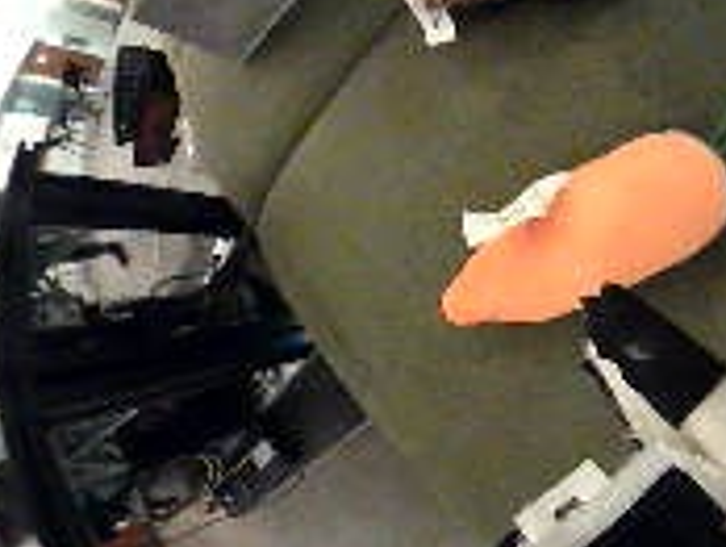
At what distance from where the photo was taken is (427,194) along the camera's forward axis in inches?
8.77

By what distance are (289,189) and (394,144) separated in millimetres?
128

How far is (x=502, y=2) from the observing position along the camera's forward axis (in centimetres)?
17.9

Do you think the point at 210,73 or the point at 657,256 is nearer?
the point at 657,256

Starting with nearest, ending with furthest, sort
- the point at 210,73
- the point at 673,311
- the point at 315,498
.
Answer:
the point at 673,311 → the point at 210,73 → the point at 315,498

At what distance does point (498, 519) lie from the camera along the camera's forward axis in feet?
0.62

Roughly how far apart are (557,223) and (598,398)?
0.12 metres

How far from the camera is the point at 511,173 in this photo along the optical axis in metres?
0.18

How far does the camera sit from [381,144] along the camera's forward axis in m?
0.25

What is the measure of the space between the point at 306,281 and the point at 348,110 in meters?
0.17

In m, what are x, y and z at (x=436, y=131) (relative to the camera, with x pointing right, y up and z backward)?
(0.051, 0.108, -0.218)

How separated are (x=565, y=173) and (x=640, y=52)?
14.0 centimetres

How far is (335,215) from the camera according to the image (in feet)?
0.92

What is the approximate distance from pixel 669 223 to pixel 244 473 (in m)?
0.80

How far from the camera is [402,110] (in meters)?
0.24

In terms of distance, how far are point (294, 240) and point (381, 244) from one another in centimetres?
10.9

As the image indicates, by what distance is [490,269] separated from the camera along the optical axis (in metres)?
0.14

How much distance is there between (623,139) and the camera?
13.9cm

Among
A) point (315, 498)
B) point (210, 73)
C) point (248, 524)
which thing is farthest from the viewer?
point (248, 524)

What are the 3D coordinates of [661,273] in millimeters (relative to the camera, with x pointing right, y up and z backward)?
(170, 1, -126)

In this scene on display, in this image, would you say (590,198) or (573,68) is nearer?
(590,198)

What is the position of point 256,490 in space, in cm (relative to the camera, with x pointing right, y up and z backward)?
(-25.5, -46.4, -58.9)
